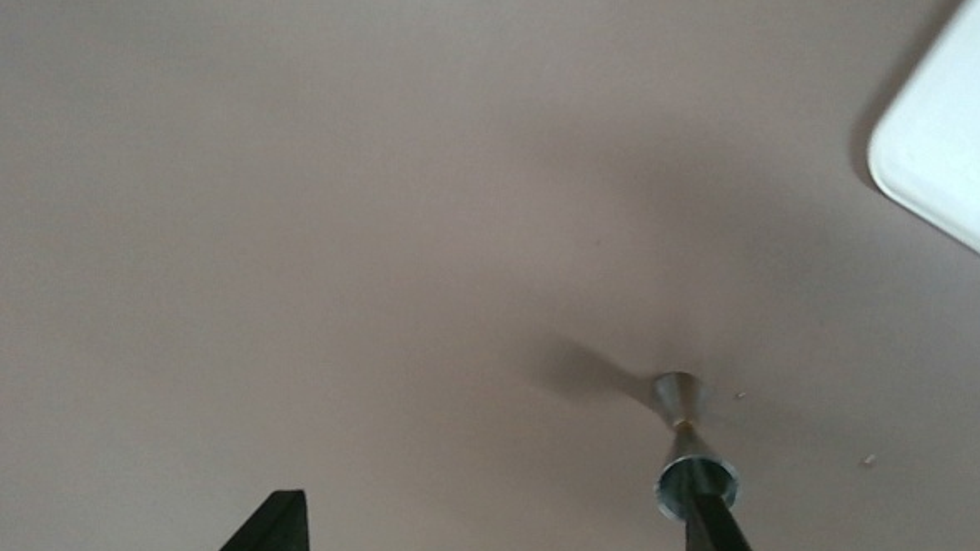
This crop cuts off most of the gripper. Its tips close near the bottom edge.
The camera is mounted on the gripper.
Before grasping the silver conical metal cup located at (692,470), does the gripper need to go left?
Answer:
No
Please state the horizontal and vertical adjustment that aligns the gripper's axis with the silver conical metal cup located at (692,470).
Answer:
100 millimeters to the right, then 62 millimeters down
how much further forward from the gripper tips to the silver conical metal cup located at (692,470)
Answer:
Approximately 203 millimeters
